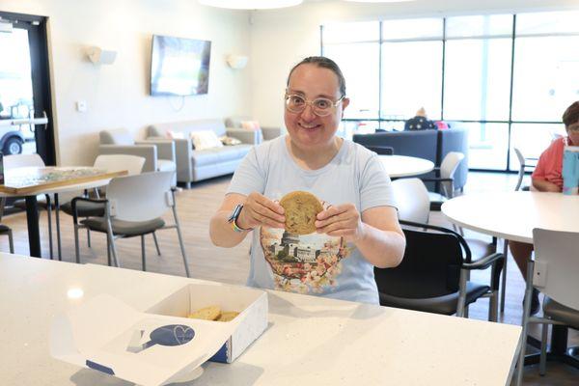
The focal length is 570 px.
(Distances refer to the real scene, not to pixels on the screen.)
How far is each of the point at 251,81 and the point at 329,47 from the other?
1.70 meters

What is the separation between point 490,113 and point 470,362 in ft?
30.8

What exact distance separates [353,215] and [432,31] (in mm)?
9419

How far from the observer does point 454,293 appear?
247cm

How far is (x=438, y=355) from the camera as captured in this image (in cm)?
114

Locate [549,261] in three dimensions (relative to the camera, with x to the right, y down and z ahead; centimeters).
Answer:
(100, 27, 220)

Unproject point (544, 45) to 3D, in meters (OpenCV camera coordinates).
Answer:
(4.16, -2.40, 9.30)

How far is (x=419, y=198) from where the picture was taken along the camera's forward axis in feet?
10.1

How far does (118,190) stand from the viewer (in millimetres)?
3605

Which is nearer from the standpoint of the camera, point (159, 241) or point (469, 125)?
point (159, 241)

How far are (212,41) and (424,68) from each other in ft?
12.4

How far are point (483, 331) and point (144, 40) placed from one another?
801 cm

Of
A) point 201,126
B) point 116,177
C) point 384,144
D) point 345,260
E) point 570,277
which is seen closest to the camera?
point 345,260

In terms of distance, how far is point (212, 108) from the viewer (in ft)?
33.3

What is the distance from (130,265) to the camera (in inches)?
183

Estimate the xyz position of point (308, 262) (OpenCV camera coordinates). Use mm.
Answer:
(53, 197, 1609)

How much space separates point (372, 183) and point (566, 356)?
180 centimetres

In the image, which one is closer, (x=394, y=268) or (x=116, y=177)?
(x=394, y=268)

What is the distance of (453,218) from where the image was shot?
8.66 feet

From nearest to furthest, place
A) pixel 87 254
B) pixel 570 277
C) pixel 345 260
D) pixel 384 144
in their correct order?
1. pixel 345 260
2. pixel 570 277
3. pixel 87 254
4. pixel 384 144

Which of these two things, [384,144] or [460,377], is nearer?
[460,377]

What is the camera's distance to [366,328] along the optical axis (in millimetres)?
1263

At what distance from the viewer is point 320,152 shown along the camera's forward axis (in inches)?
67.0
